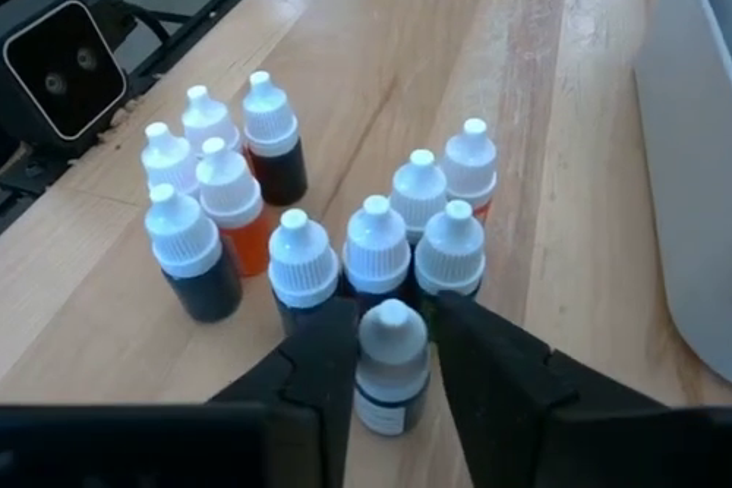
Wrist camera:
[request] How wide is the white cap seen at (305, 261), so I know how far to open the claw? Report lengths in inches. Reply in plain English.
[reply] That'd be about 0.7 inches.
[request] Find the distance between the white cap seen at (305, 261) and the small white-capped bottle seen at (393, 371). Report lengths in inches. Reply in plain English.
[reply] Looks like 1.2 inches.
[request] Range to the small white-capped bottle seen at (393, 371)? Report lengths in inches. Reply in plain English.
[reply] About 3.9 inches from the camera.
